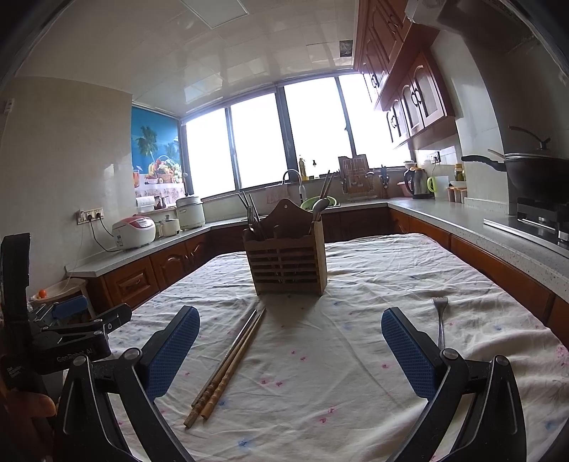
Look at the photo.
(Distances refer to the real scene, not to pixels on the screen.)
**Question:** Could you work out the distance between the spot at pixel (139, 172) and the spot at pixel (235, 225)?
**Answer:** 1.20 m

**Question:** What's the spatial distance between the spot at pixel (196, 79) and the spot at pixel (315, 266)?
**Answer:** 2.26 m

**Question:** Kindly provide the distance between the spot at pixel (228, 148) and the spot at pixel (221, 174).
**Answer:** 0.33 m

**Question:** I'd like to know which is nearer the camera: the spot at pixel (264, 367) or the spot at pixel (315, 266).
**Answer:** the spot at pixel (264, 367)

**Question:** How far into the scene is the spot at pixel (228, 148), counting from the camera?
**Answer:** 2.35 m

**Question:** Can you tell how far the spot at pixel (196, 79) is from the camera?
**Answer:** 1.57 m

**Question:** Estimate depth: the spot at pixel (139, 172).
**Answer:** 1.72 m

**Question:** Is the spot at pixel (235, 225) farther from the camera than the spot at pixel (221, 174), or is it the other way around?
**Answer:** the spot at pixel (221, 174)

